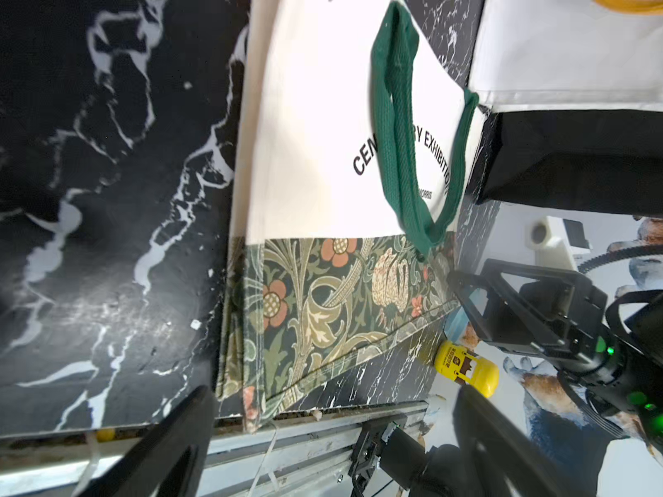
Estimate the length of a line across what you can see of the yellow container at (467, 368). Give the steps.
True span ≈ 6.6 cm
Edge pixels: (459, 383), (475, 354)
Apparent span = √((475 − 459)² + (383 − 354)²) = 33 px
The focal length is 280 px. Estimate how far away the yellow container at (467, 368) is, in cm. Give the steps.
Depth = focal length × true span ÷ apparent span = 280 × 6.6 ÷ 33 = 56.0 cm
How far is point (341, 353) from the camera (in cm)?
22.8
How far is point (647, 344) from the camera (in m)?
0.246
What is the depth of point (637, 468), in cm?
51.7
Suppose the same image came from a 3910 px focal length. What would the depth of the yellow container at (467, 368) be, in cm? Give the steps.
Depth = focal length × true span ÷ apparent span = 3910 × 6.6 ÷ 33 = 782.0 cm
